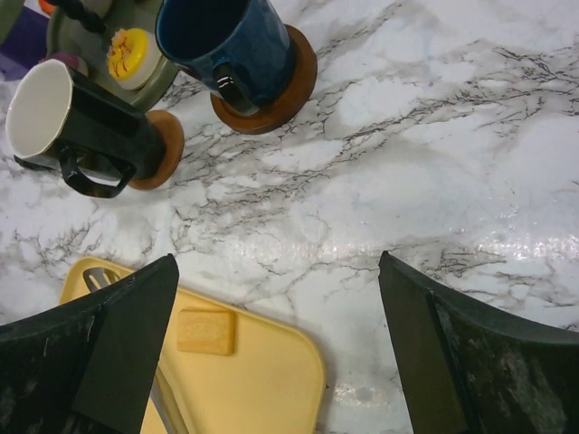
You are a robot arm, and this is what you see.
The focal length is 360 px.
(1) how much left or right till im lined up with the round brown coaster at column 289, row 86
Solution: 0.2 inches to the right.
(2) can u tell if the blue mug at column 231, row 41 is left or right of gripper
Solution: Left.
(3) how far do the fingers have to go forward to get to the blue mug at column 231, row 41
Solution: 6.7 inches.
